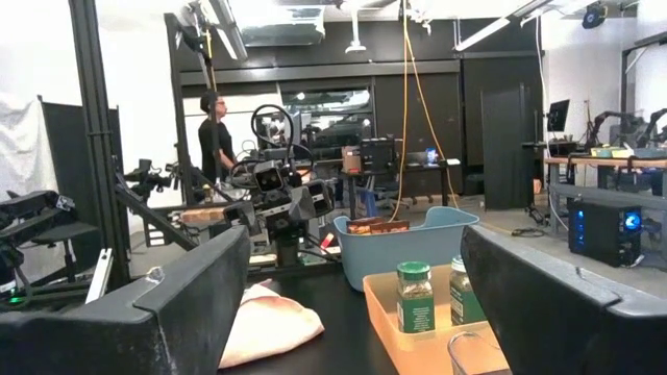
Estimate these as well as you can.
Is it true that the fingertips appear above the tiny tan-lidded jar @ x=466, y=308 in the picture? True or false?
True
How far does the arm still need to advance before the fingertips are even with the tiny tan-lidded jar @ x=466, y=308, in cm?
27.4
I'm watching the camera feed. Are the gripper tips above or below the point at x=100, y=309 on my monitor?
Above
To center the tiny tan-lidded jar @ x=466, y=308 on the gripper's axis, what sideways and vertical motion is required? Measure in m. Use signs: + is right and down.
0.173, 0.260
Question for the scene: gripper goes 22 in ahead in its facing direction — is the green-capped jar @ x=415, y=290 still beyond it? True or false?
False
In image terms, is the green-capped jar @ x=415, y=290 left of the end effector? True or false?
False
